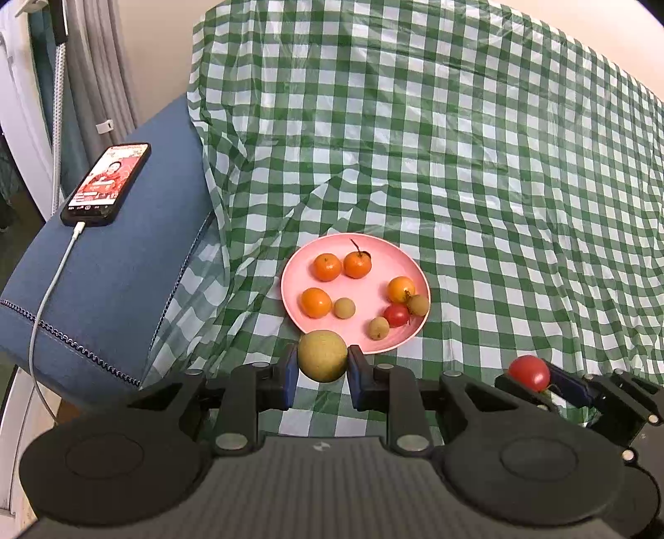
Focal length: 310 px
- Given that the red tomato at (526,369) won't move, must the pink plate at (390,263) go left or right to reach it?
- Right.
- On the screen, to get to the red tomato at (526,369), which vertical direction does the phone need to take?
- Down.
- To get to the small orange fruit at (314,302), what vertical direction in the photo does the phone need to move in?
- Down.
- From the viewpoint of the camera, is the small orange fruit at (314,302) to the right or left of the phone?
- Right.
- The small orange fruit at (314,302) stays put while the red tomato at (526,369) is moved to it. Is that move closer to the camera or farther from the camera?
- Farther.
